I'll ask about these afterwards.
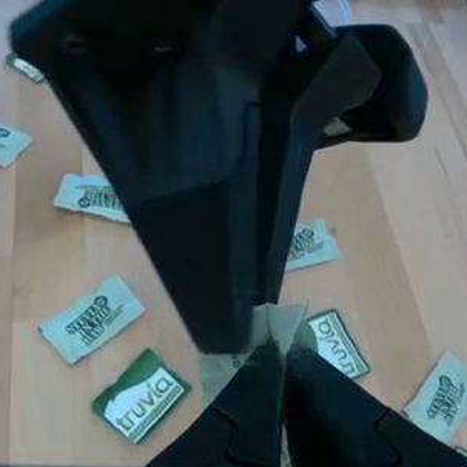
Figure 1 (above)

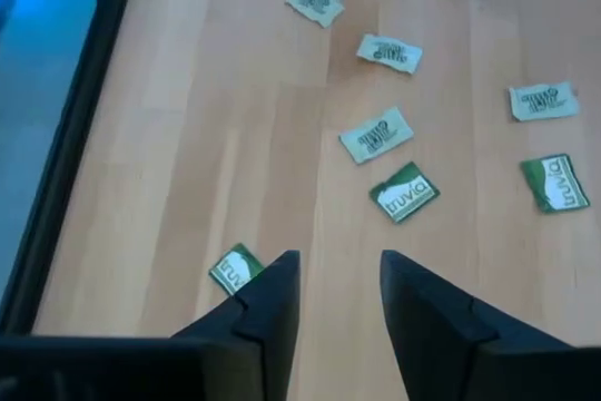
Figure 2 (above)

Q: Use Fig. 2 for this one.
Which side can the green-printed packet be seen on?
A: right
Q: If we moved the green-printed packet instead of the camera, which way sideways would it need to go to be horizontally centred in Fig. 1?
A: right
